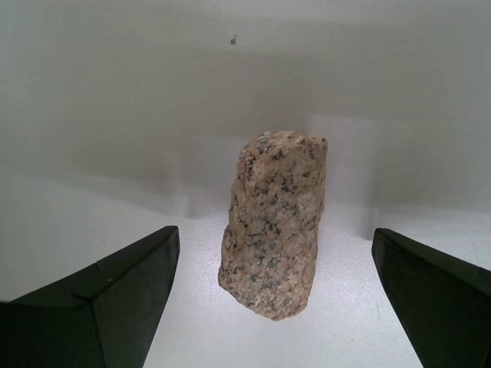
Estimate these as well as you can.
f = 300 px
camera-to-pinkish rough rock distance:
9 cm
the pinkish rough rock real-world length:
6 cm
